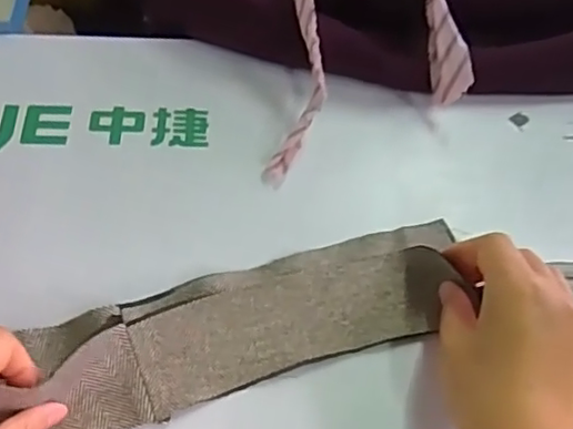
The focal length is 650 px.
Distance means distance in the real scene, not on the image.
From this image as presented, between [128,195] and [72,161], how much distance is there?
0.049 m

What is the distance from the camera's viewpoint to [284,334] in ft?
1.248

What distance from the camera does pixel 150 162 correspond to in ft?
1.514

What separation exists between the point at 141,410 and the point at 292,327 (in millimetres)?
102

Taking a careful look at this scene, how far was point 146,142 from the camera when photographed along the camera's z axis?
0.471m

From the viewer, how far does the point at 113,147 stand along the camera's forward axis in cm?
46.6

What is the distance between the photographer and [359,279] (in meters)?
0.409

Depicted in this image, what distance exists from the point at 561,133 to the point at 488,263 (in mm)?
191

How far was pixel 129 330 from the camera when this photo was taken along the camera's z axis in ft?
1.167

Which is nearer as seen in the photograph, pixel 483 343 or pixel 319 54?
pixel 483 343

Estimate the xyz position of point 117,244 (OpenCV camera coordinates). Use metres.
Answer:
(-0.112, 0.021, 0.419)

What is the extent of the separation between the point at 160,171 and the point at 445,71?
21.4 cm

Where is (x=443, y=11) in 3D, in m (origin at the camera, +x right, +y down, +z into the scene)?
(0.107, -0.137, 0.492)

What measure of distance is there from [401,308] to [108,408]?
0.606 feet

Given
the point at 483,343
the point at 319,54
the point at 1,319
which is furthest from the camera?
the point at 319,54

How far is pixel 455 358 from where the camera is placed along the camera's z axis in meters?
0.340

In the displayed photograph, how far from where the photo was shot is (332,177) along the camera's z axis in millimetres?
463

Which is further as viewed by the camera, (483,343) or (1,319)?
(1,319)

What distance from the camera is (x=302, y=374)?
1.203 feet

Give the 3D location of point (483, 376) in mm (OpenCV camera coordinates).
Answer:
(97, 82, 323)

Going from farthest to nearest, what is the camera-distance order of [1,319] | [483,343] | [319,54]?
[319,54] → [1,319] → [483,343]

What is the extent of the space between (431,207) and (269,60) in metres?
0.171
